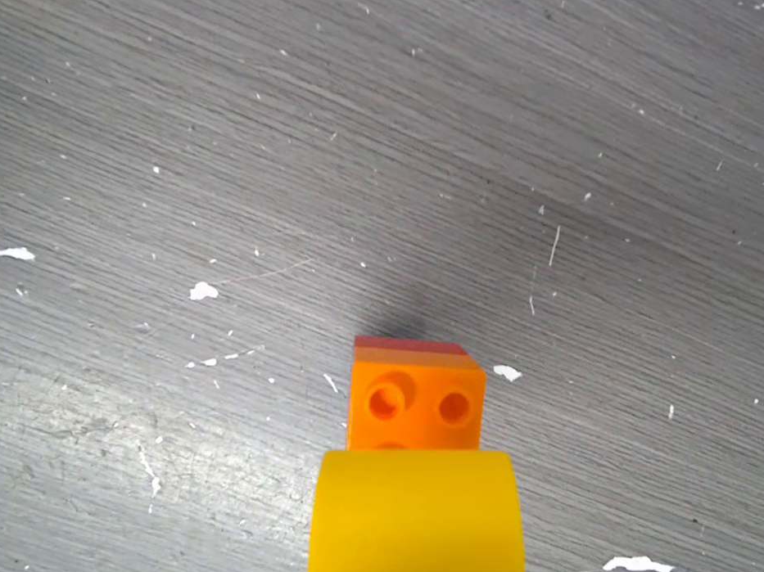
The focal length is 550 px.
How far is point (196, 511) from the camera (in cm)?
24.0
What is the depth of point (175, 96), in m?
0.221
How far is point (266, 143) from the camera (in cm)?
22.6
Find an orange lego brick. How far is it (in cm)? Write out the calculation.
Position in the image: (419, 386)
Edge pixels: (350, 392), (483, 403)
Span in pixels = √((483 − 350)² + (403 − 392)²) = 133 px
Physical span ≈ 3.3 cm
Distance = focal length × physical span ÷ span in pixels = 550 × 3.3 ÷ 133 = 13.6 cm
